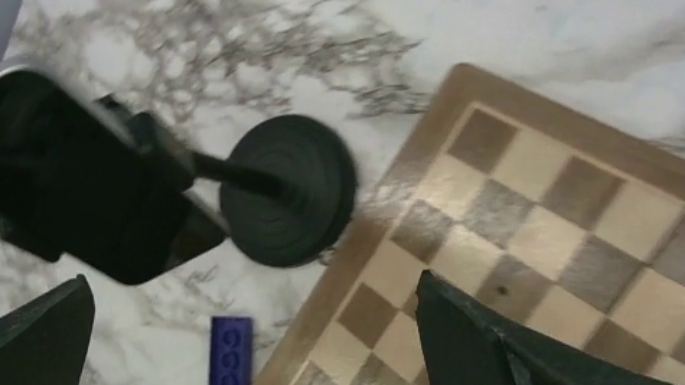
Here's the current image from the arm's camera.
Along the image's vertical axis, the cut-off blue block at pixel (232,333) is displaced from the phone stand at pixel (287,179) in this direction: down.
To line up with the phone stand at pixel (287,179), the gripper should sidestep right.
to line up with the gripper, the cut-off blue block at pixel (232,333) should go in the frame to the right.
